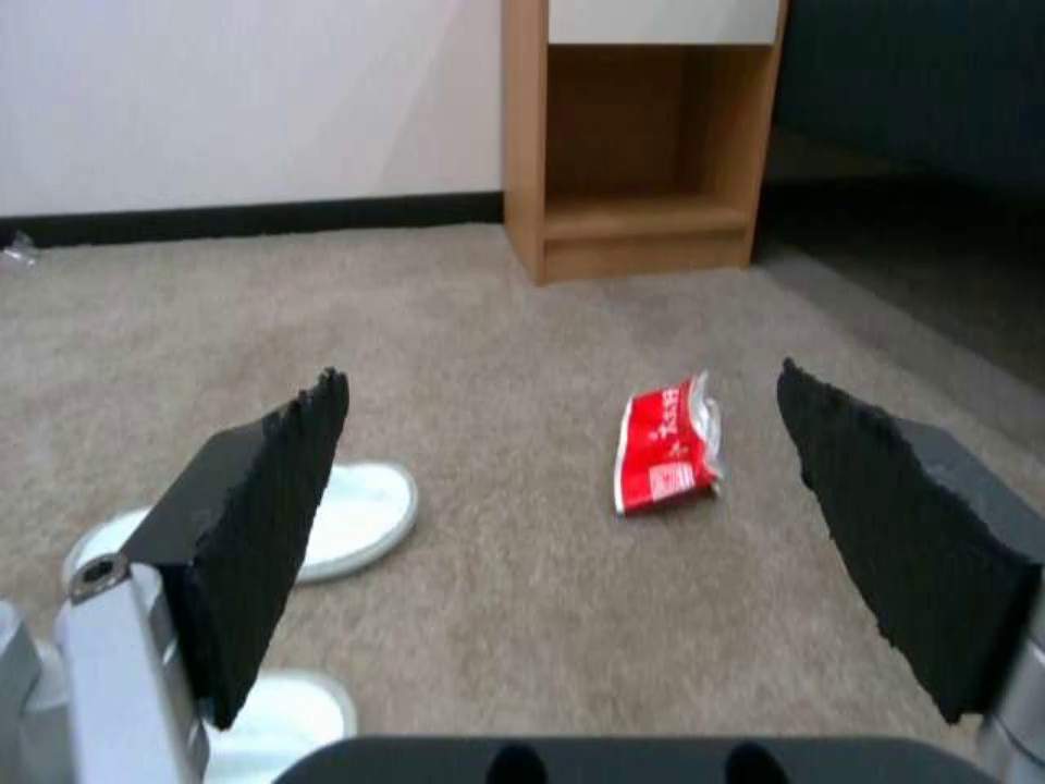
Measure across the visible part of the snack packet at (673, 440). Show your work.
Physical size ~ 10.9 cm
Edges: (616, 454), (720, 429)
Apparent size = sqrt((720 - 616)**2 + (454 - 429)**2) = 107 px
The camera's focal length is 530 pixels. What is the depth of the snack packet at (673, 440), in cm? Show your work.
Depth = focal length * physical size / apparent size = 530 * 10.9 / 107 = 54.0 cm
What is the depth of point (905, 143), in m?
0.65
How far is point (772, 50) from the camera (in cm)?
81.3
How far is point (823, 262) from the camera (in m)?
0.95
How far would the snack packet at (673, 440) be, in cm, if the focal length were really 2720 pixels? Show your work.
Depth = focal length * physical size / apparent size = 2720 * 10.9 / 107 = 277.1 cm
